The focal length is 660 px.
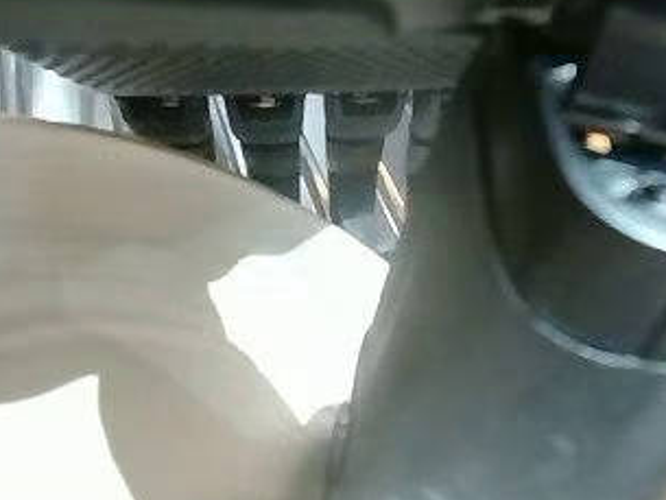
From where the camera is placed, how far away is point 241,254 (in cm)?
12.2

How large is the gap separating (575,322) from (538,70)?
20mm

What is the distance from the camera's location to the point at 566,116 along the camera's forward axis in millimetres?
53

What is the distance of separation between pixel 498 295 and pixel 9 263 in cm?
8.7

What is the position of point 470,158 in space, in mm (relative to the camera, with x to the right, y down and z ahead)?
(12, -8, 58)

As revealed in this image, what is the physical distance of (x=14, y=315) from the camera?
0.11 metres

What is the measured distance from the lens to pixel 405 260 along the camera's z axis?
0.07 metres

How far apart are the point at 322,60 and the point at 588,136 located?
3.4 centimetres

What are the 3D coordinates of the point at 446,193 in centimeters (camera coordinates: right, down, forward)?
(1.0, -0.5, 6.0)

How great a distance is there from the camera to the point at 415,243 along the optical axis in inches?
2.55

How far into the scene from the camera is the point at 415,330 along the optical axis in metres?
0.07

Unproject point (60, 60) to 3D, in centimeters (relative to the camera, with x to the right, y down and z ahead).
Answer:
(-3.2, -2.2, 7.9)

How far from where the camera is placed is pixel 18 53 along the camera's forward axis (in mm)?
73

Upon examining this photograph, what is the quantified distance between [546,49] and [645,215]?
0.02 m

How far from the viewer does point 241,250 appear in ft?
0.40

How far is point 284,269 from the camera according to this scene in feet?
0.41
